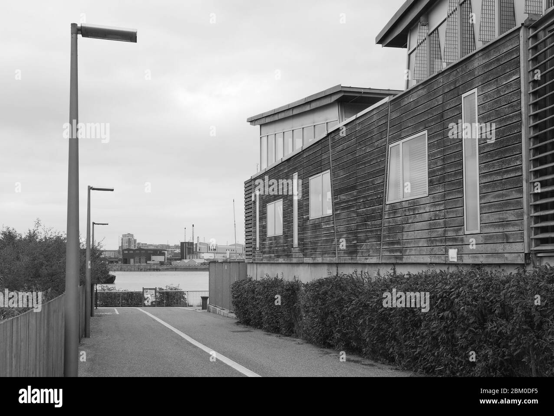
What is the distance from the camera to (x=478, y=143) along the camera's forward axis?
35.9 feet

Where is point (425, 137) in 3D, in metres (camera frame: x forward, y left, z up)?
(13.05, -3.32, 1.57)

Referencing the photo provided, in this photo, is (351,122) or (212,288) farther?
(212,288)

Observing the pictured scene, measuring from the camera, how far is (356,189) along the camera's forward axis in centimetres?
1684

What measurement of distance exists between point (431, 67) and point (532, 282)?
948cm

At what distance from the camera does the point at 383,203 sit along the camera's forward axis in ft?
49.2

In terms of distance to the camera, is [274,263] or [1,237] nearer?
[274,263]

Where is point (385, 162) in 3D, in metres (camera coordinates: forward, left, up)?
(15.06, -2.81, 1.18)

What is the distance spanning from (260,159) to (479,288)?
22904 millimetres

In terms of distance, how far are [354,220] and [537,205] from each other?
7.75 metres

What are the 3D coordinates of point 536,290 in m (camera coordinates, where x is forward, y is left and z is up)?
(7.79, -3.47, -1.10)

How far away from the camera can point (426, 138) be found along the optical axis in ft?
42.7

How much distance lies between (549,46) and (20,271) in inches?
836

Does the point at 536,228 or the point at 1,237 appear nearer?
the point at 536,228

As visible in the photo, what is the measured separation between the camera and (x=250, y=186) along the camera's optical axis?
99.1 ft

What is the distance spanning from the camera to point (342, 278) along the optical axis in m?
15.9

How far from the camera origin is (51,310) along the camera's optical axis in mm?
8171

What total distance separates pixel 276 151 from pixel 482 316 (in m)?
21.4

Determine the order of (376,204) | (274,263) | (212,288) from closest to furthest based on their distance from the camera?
1. (376,204)
2. (274,263)
3. (212,288)

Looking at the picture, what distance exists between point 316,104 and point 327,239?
915 cm

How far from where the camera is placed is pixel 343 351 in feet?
49.5

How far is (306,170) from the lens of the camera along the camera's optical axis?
843 inches

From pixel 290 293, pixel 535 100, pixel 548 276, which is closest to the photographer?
pixel 548 276
